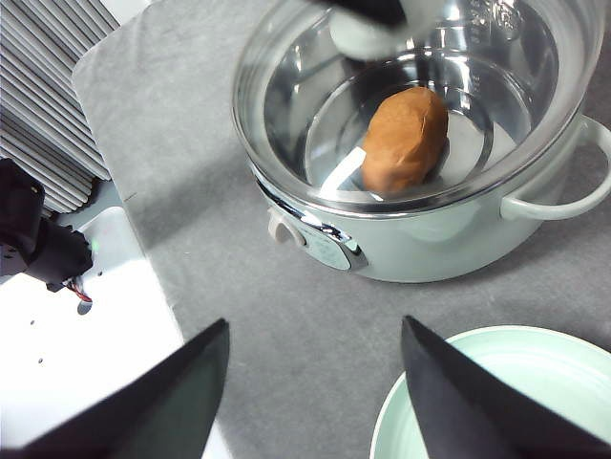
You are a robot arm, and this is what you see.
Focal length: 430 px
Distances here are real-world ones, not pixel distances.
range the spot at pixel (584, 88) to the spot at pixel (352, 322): 9.3 inches
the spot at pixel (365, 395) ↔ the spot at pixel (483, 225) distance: 6.5 inches
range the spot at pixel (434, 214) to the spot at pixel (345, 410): 7.2 inches
